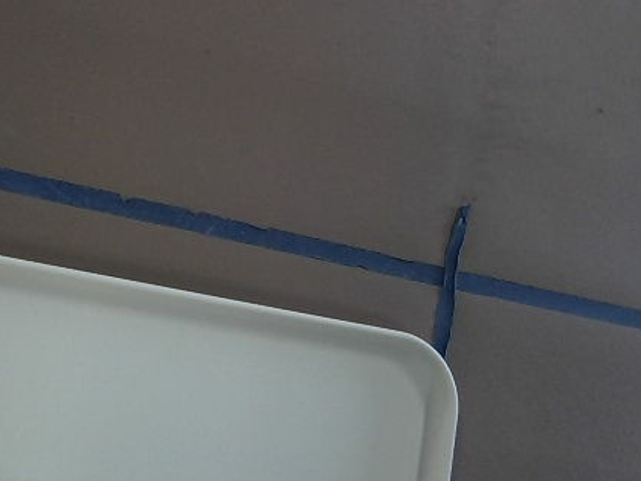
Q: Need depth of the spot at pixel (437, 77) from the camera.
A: 374 mm.
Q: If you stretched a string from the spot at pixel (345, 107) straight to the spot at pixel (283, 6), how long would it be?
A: 59 mm.
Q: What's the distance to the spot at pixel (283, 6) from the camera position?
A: 349 mm.
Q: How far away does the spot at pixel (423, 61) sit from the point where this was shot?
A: 372 mm.
